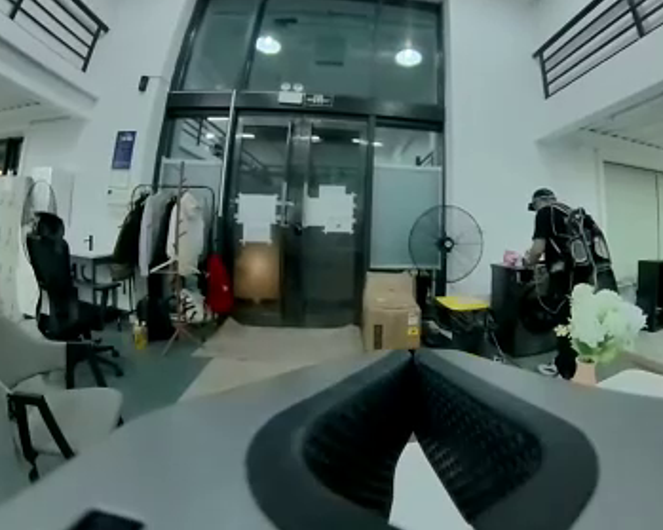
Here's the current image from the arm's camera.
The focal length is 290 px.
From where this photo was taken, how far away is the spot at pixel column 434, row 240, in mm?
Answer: 3348 millimetres
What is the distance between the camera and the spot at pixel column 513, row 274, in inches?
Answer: 95.5 inches
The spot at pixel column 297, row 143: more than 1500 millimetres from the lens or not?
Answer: Yes
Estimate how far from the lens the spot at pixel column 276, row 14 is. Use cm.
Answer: 325.3 centimetres
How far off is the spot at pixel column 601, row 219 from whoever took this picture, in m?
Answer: 2.908 metres
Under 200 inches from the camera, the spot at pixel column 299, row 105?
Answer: Yes
